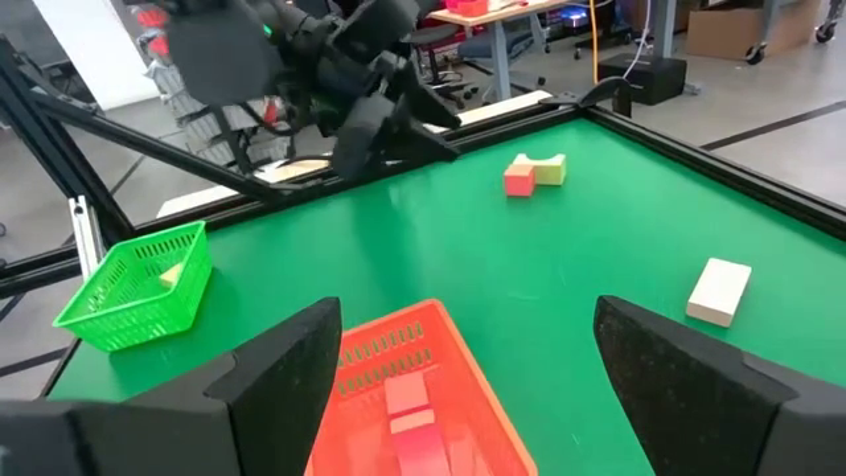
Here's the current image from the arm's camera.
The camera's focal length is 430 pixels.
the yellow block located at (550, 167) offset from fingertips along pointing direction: 413 millimeters
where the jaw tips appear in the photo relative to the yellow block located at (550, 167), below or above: Below
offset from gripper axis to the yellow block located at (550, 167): Right: 140 millimeters; down: 44 millimeters
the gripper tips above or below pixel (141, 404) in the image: Above
